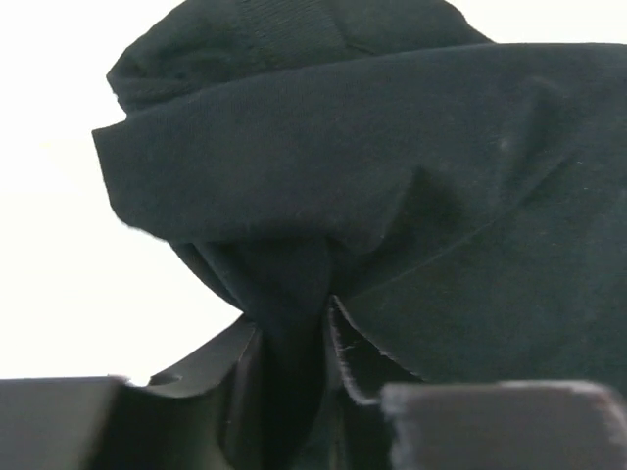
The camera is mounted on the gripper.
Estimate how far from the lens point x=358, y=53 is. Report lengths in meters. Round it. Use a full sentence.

Relative to the camera, point x=358, y=53 sits at a depth of 0.13m.

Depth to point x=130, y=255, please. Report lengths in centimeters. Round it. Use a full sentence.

The camera is separated from point x=130, y=255 by 14cm.

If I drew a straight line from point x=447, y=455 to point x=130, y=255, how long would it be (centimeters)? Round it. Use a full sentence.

Measured point to point, point x=447, y=455 and point x=130, y=255 are 14cm apart.

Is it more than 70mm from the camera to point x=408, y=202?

yes

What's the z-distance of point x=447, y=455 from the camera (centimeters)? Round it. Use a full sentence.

From the viewpoint of this photo, point x=447, y=455 is 3cm away.

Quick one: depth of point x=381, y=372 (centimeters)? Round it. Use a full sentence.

Point x=381, y=372 appears at a camera distance of 7cm.

